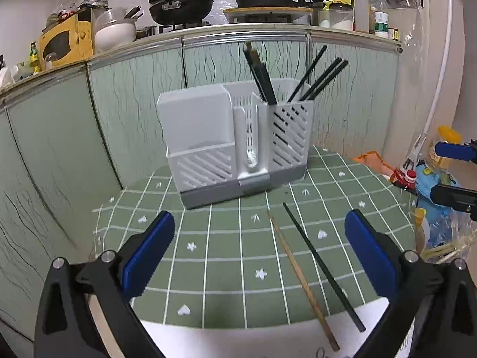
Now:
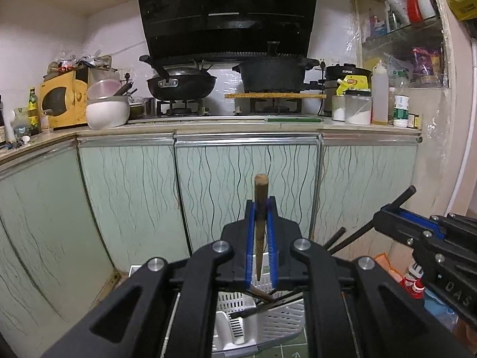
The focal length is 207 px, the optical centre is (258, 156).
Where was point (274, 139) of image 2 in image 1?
[269, 36]
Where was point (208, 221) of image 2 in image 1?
hidden
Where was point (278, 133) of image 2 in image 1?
[272, 31]
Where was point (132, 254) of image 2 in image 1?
[140, 168]
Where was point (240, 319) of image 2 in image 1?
[254, 117]
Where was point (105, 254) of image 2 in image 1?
[113, 176]
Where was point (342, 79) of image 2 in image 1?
[328, 0]
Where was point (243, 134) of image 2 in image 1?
[242, 33]
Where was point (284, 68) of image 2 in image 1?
out of view
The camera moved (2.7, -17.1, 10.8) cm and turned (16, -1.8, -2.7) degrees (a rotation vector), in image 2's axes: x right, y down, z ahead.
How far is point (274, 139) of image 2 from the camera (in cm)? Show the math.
In image 1: (269, 36)
Lens distortion: too large to triangulate
Depth by eye ~ 61.2 cm
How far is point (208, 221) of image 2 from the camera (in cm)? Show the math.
In image 1: hidden, so can't triangulate
Depth by eye ~ 67.3 cm
